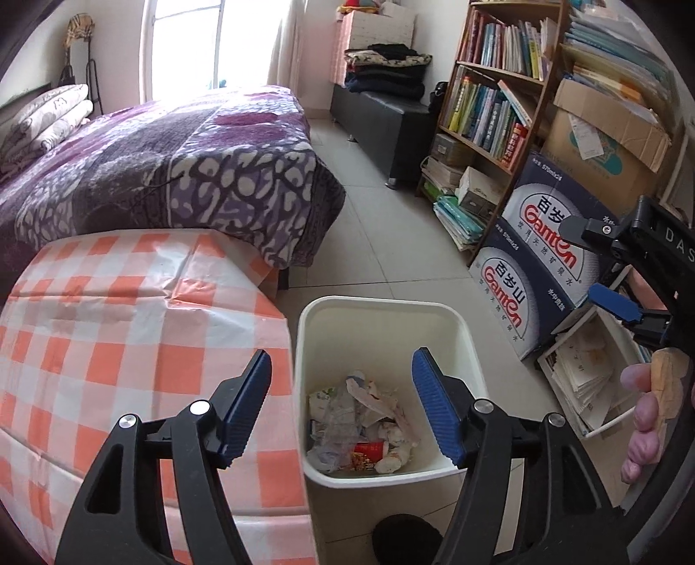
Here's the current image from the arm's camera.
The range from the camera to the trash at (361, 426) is 45 centimeters.
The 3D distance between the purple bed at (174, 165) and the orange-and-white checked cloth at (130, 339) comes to 33 centimeters.
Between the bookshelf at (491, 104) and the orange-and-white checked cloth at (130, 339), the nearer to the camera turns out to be the orange-and-white checked cloth.
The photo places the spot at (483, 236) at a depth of 78 centimeters.
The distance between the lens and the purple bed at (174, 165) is 39 centimeters.
